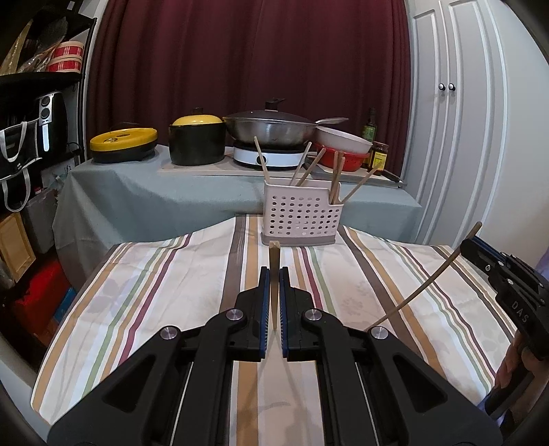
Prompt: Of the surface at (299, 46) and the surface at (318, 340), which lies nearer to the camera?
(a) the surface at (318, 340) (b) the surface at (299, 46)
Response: a

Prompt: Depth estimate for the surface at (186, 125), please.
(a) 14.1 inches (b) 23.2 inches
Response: b

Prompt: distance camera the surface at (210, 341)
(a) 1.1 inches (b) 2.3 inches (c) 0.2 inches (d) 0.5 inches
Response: b

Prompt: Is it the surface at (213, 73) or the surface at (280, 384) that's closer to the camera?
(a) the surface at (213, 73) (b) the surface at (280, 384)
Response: b

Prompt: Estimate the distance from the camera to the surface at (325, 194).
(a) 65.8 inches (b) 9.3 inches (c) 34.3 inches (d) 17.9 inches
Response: d

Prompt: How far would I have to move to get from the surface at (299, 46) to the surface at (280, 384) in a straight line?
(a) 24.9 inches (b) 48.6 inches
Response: b

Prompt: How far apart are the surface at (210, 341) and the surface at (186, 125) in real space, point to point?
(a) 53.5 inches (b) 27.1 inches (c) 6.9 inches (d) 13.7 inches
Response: b

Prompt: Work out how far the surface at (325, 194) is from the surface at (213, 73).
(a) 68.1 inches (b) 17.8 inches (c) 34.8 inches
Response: c

